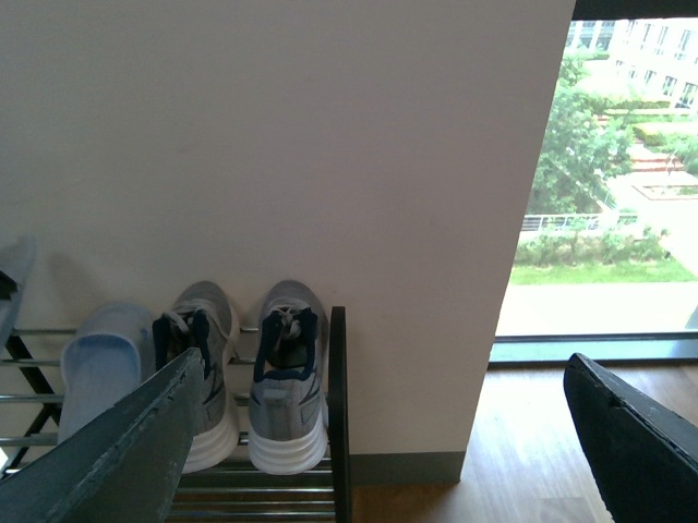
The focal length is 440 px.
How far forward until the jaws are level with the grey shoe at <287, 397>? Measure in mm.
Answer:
252 mm.
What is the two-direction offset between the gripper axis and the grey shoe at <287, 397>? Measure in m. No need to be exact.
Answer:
You'd move 0.07 m left and 0.28 m down.
